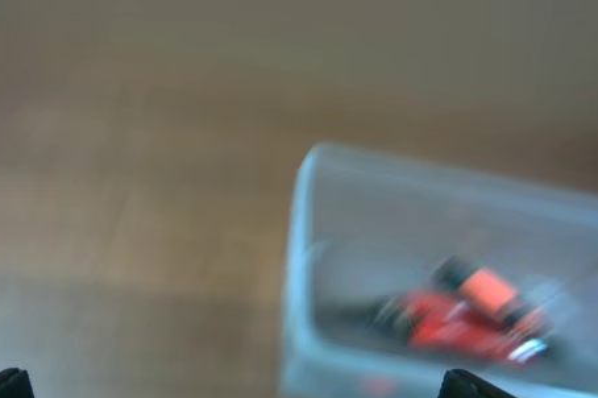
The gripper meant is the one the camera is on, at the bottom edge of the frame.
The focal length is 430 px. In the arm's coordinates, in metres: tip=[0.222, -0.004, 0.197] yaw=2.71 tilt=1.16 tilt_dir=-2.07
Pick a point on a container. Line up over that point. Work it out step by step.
Container: at (389, 215)
Spot straight below the gripper: below the picture
Gap right in the picture ~ 0.165 m
Gap up in the picture ~ 0.237 m
Picture right, in the arm's axes = (cos(yaw), sin(yaw)) = (cos(2.71), sin(2.71)) = (-0.908, 0.418)
Picture up, in the arm's axes = (-sin(yaw), cos(yaw)) = (-0.418, -0.908)
Move = gap right * picture right + gap up * picture up = 0.165 * (-0.908, 0.418) + 0.237 * (-0.418, -0.908) = (-0.249, -0.146) m
New position = tip + move = (0.222, -0.004) + (-0.249, -0.146) = (-0.027, -0.150) m
Length of the move = sqrt((-0.249)**2 + (-0.146)**2) = 0.289 m
Lined up before the move (within 0.02 m)? 0.289 >= 0.02, so no
